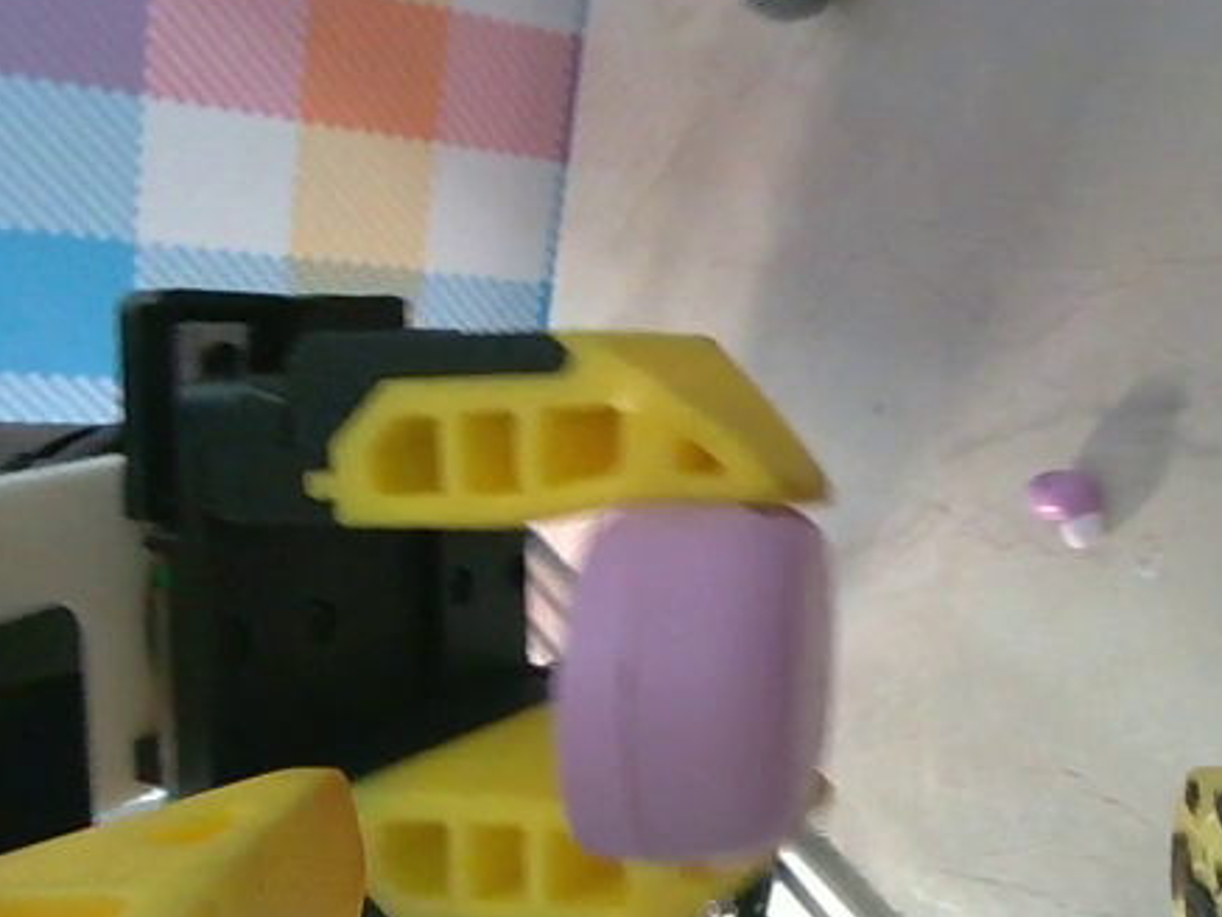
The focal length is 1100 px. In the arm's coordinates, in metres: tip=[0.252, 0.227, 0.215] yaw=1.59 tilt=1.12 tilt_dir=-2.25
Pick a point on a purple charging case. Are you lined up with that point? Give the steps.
Purple charging case: pixel (692, 675)
Where the gripper would land if lowered vertically: right of the image
Offset right in the image ≈ -0.026 m
Offset up in the image ≈ 0.010 m
Image right, in the arm's axes = (cos(yaw), sin(yaw)) = (cos(1.59), sin(1.59)) = (-0.019, 1.000)
Image up, in the arm's axes = (-sin(yaw), cos(yaw)) = (-1.000, -0.019)
Move = offset right × image right + offset up × image up = -0.026 × (-0.019, 1.000) + 0.010 × (-1.000, -0.019) = (-0.010, -0.026) m
Goal = tip + move = (0.252, 0.227) + (-0.010, -0.026) = (0.242, 0.201) m
Length of the move = √((-0.010)² + (-0.026)²) = 0.028 m
Lined up (within 0.02 m)? 0.028 ≥ 0.02, so no
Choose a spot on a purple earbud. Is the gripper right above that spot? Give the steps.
Purple earbud: pixel (1069, 501)
Where the gripper would land if lowered vertically: right of the image
Offset right in the image ≈ -0.144 m
Offset up in the image ≈ 0.044 m
Image right, in the arm's axes = (cos(yaw), sin(yaw)) = (cos(1.59), sin(1.59)) = (-0.019, 1.000)
Image up, in the arm's axes = (-sin(yaw), cos(yaw)) = (-1.000, -0.019)
Move = offset right × image right + offset up × image up = -0.144 × (-0.019, 1.000) + 0.044 × (-1.000, -0.019) = (-0.041, -0.145) m
Goal = tip + move = (0.252, 0.227) + (-0.041, -0.145) = (0.211, 0.082) m
Length of the move = √((-0.041)² + (-0.145)²) = 0.151 m
Lined up (within 0.02 m)? 0.151 ≥ 0.02, so no
